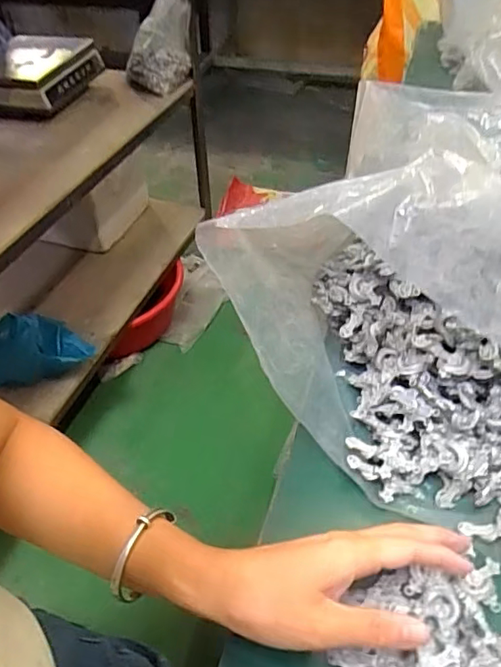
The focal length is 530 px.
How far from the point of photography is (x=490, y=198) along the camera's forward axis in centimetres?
31.0

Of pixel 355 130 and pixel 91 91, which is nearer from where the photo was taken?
pixel 355 130

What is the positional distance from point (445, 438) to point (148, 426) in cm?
105.5

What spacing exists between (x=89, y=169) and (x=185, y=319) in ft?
1.68

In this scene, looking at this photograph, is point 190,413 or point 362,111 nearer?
point 362,111

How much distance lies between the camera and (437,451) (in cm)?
37.5

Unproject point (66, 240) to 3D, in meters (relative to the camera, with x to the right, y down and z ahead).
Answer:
(-0.542, -0.273, 1.520)

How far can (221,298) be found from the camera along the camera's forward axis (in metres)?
1.60

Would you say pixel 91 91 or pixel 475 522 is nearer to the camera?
pixel 475 522

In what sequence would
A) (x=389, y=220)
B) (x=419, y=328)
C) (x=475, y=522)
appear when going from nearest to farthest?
(x=389, y=220) < (x=475, y=522) < (x=419, y=328)

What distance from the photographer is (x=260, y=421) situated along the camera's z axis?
1.33 m

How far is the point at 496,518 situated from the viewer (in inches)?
14.34

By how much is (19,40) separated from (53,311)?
0.79 metres

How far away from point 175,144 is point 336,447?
7.319 ft

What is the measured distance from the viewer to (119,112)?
4.219ft

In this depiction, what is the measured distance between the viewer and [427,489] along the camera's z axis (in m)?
0.38

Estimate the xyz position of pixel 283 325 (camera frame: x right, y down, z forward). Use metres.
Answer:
(0.026, -0.006, 0.422)

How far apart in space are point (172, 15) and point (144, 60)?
165 millimetres

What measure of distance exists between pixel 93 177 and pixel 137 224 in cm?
42.4

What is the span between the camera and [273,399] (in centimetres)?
134.5

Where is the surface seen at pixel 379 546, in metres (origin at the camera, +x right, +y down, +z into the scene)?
(0.069, 0.114, 0.285)

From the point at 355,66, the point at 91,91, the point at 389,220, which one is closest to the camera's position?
the point at 389,220

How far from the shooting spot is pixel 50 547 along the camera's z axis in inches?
13.92
